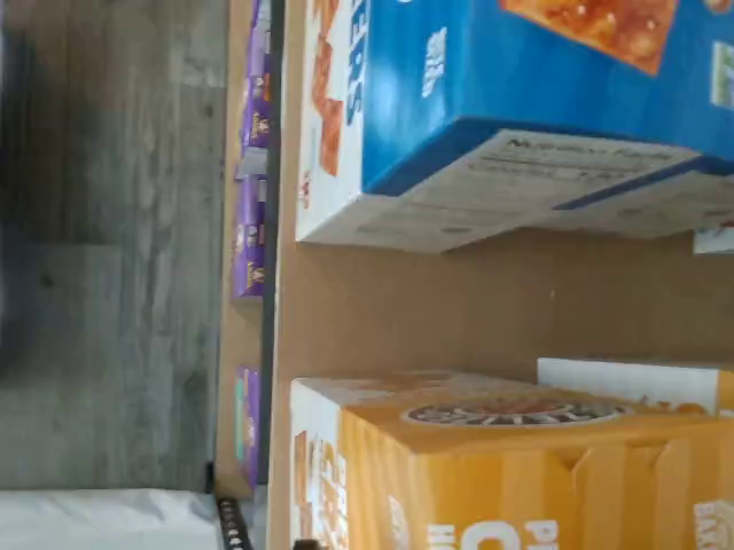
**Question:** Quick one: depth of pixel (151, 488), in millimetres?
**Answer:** Approximately 1003mm.

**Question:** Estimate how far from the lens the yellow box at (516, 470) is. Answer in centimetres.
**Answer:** Approximately 12.5cm.

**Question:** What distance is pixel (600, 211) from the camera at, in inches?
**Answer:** Approximately 11.7in.

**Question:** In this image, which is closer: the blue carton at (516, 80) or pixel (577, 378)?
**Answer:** The blue carton at (516, 80).

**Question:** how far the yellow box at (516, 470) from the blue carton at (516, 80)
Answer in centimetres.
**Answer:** Approximately 7.2cm.

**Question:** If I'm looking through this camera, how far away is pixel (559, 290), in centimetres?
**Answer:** Approximately 37.0cm.

